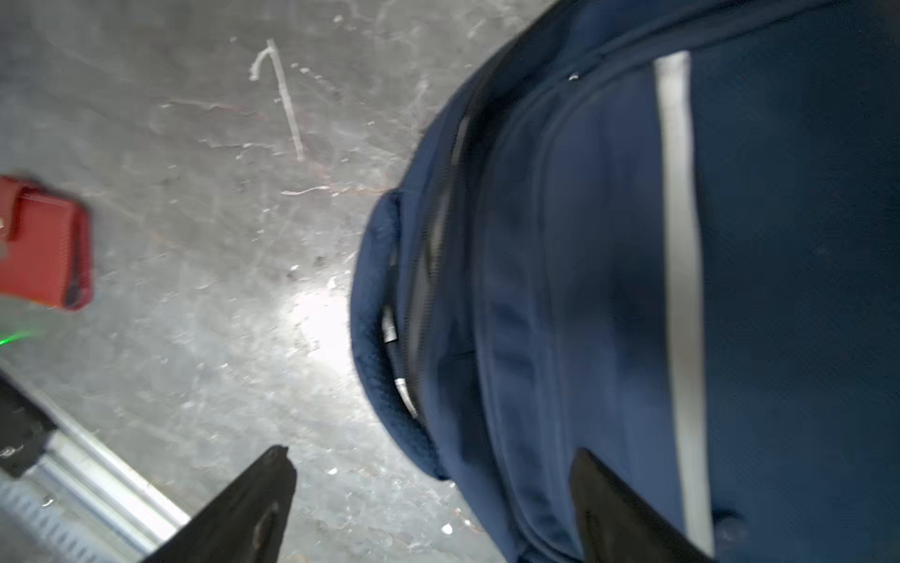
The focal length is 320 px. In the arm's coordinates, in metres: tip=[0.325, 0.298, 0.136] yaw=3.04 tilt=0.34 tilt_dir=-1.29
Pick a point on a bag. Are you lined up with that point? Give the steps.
Bag: pixel (670, 169)
Spot straight below the gripper: (451, 330)
Offset right in the picture ≈ 0.091 m
Offset up in the picture ≈ 0.087 m
Picture right, in the arm's axes = (cos(yaw), sin(yaw)) = (cos(3.04), sin(3.04)) = (-0.995, 0.101)
Picture up, in the arm's axes = (-sin(yaw), cos(yaw)) = (-0.101, -0.995)
Move = offset right × picture right + offset up × picture up = 0.091 × (-0.995, 0.101) + 0.087 × (-0.101, -0.995) = (-0.099, -0.077) m
New position = tip + move = (0.325, 0.298) + (-0.099, -0.077) = (0.226, 0.221) m
Length of the move = √((-0.099)² + (-0.077)²) = 0.125 m
Lined up (within 0.02 m)? 0.125 ≥ 0.02, so no
